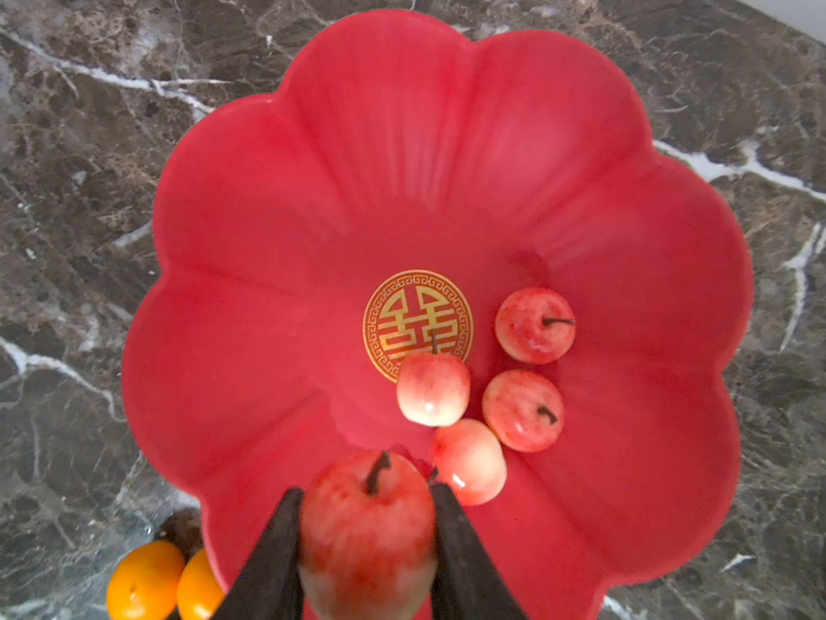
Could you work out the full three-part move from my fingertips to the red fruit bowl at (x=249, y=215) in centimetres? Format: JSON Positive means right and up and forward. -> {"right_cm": -5.9, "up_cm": 5.0, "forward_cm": 10.6}
